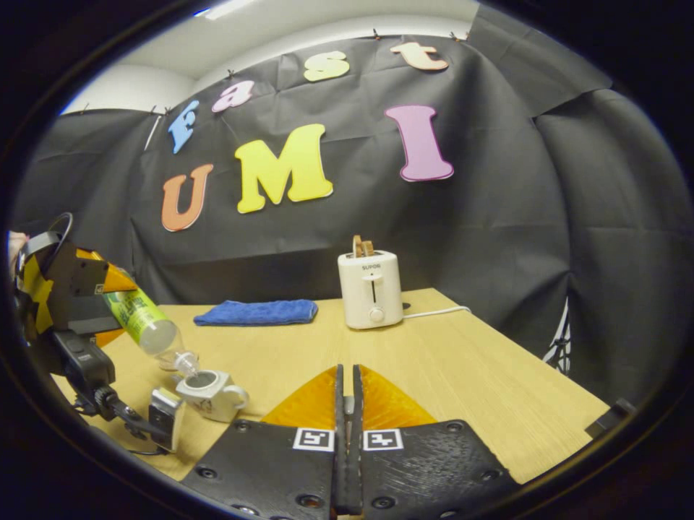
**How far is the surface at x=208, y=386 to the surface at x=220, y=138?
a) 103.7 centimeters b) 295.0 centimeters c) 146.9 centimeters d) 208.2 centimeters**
a) 103.7 centimeters

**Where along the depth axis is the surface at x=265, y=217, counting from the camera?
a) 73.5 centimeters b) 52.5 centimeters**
a) 73.5 centimeters

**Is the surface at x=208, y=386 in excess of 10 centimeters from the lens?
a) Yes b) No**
a) Yes

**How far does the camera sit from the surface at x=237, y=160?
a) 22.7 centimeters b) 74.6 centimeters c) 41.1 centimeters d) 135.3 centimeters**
b) 74.6 centimeters

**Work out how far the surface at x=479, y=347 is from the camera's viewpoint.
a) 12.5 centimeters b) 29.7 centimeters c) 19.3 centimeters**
b) 29.7 centimeters

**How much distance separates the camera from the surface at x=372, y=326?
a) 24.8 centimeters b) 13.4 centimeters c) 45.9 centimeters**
c) 45.9 centimeters

